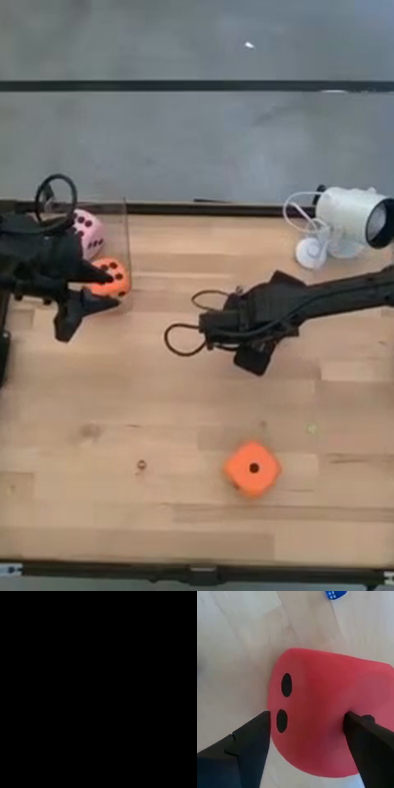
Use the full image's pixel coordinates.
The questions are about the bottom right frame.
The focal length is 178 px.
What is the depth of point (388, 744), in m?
0.066
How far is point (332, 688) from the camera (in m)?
0.099
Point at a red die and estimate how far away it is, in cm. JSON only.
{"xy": [337, 722], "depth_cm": 10.0}
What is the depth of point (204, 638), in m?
0.127
